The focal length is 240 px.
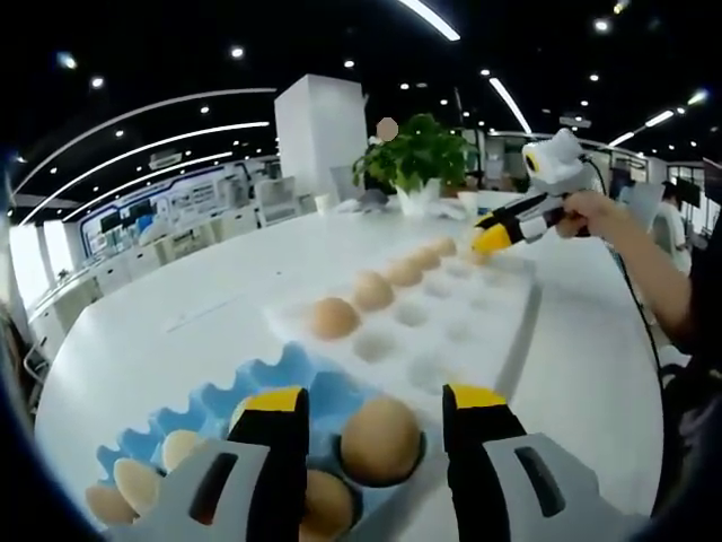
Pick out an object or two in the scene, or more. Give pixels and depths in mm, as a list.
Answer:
- blue egg tray [282, 378]: 168 mm
- white tray [450, 329]: 190 mm
- brown egg [380, 443]: 89 mm
- white pillar [323, 131]: 2803 mm
- potted plant [419, 158]: 589 mm

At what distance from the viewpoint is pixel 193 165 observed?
453.3 cm

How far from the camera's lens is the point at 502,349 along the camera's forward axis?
0.159 m

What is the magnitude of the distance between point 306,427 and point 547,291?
32.8cm

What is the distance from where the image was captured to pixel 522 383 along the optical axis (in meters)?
0.151

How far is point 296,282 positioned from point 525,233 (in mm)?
338

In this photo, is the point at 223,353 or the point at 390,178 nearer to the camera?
the point at 223,353

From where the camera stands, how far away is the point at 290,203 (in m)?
2.716

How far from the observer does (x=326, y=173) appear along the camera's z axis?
9.854 ft

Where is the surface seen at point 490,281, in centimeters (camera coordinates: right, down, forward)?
(14.0, 0.6, 25.5)

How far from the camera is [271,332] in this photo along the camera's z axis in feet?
0.848

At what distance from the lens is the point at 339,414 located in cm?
13.0

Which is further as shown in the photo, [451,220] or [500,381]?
[451,220]

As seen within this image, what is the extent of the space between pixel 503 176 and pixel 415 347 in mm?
6206

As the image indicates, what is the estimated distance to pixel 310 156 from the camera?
2.877 m

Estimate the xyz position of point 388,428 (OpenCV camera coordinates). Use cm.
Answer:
(0.9, 7.0, 9.5)

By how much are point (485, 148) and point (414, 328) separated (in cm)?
631.7

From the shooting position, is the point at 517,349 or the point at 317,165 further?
the point at 317,165
